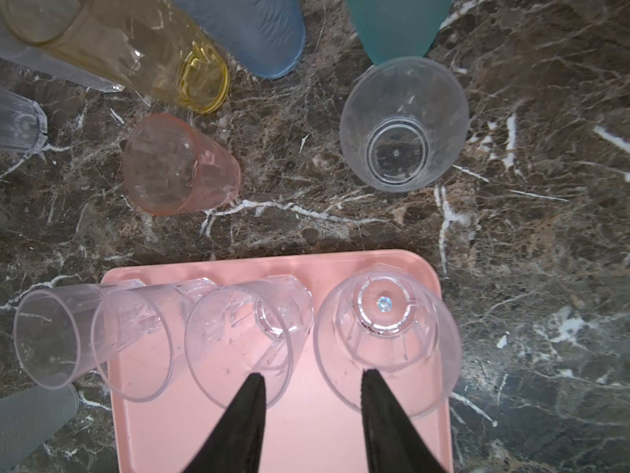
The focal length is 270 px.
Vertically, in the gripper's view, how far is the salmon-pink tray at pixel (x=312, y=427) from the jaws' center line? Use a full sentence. In the wrist view, the vertical jog that puts the tool tip in line with the salmon-pink tray is 196 mm down.
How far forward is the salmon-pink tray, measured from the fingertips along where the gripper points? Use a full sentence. For the fingertips to be even with the salmon-pink tray, the arm must advance 95 mm.
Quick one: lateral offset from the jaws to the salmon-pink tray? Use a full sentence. The sideways correction needed to align the end effector with the salmon-pink tray is 1 mm to the right.
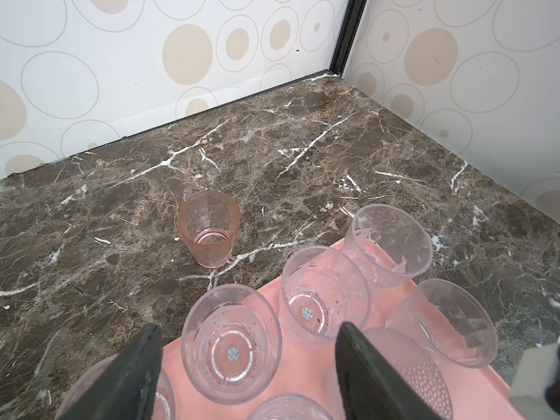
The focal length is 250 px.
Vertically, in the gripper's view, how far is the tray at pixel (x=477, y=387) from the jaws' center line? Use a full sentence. In the wrist view, the vertical jog that puts the tool tip in line with the tray is 208 mm down.
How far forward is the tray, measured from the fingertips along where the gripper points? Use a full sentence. For the fingertips to be even with the tray, the arm must advance 92 mm.
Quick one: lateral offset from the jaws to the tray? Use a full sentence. The sideways correction needed to align the end effector with the tray is 249 mm to the right.
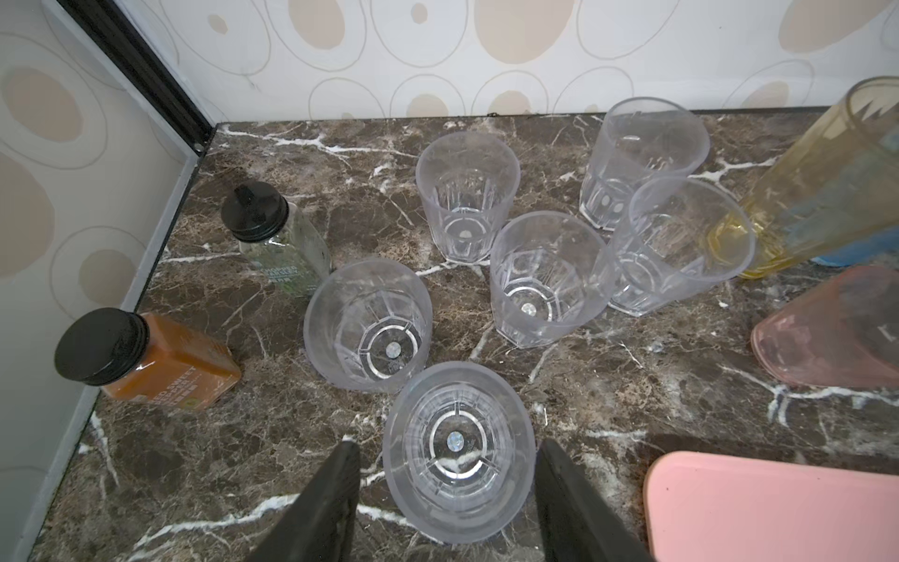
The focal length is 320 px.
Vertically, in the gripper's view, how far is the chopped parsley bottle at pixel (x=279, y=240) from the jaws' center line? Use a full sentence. In the wrist view, the vertical jog that puts the tool tip in line with the chopped parsley bottle at pixel (x=279, y=240) is 7 mm up.
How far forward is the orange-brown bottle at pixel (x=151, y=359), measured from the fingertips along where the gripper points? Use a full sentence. For the fingertips to be even with the orange-brown bottle at pixel (x=151, y=359), the arm must advance 101 mm.
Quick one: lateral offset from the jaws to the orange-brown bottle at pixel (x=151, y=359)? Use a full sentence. The sideways correction needed to align the end effector with the orange-brown bottle at pixel (x=151, y=359) is 188 mm to the left.
